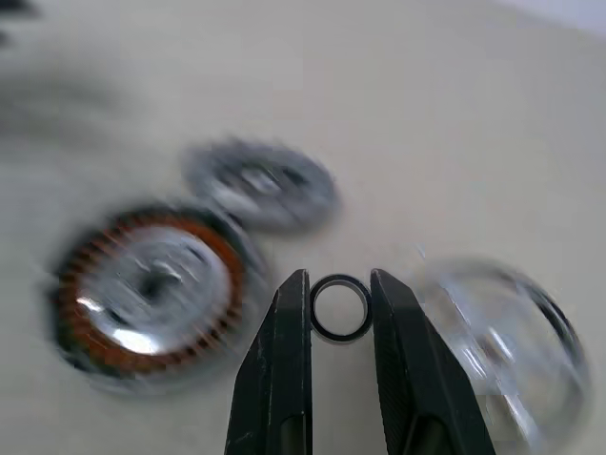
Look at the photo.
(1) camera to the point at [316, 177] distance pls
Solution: 23.7 centimetres
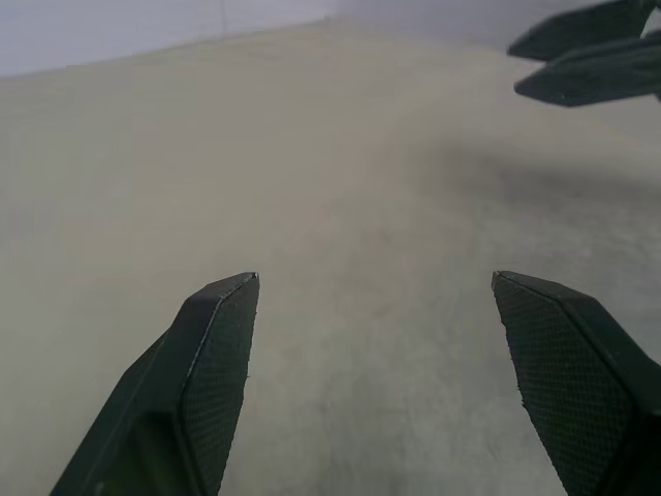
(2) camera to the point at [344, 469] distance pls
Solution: 14.7 centimetres
